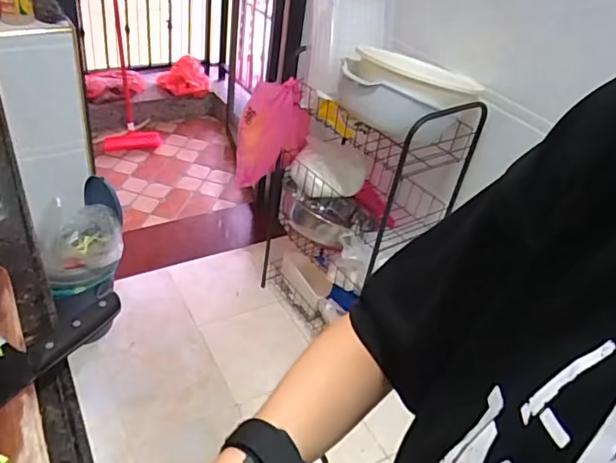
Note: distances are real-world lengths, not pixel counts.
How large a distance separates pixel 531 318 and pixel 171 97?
2.697 m

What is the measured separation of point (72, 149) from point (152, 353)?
2.062 ft

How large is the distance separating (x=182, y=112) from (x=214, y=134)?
0.936 feet

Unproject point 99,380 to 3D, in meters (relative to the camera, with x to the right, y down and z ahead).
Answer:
(-0.559, 0.397, 1.408)

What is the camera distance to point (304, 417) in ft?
1.122

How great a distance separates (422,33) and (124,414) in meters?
1.284

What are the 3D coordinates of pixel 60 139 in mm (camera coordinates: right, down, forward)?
(-680, -252, 1398)

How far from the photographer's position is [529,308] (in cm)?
29.1

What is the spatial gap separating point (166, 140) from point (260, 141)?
4.242ft

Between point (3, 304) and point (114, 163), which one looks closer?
point (3, 304)

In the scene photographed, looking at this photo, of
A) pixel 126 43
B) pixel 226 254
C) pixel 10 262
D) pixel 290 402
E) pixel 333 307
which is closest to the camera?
pixel 290 402

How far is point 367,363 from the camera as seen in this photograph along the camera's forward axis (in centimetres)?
38.1

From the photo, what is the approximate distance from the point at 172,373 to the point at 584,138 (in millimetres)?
1406

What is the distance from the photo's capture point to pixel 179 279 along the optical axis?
1.802 metres

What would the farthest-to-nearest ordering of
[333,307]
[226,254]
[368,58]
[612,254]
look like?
[226,254] → [333,307] → [368,58] → [612,254]

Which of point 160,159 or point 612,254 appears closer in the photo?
point 612,254

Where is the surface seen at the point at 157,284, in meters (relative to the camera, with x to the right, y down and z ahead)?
(-0.510, 0.177, 1.766)

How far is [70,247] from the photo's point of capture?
1382mm

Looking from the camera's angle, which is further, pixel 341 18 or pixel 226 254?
pixel 226 254

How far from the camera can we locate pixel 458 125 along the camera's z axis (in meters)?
1.261

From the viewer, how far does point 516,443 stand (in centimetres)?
25.4

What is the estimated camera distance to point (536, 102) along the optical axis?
45.40 inches

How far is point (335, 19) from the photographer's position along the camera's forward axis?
51.84 inches
